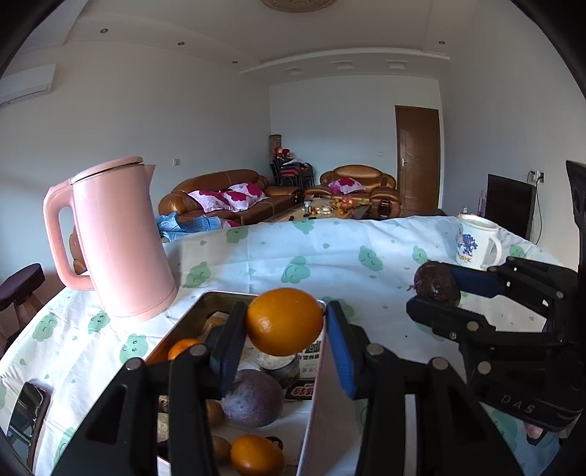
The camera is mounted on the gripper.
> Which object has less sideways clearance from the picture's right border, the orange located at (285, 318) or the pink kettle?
The orange
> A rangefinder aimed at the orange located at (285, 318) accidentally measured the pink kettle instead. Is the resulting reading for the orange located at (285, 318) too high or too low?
Too high
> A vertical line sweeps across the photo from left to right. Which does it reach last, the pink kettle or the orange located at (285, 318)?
The orange
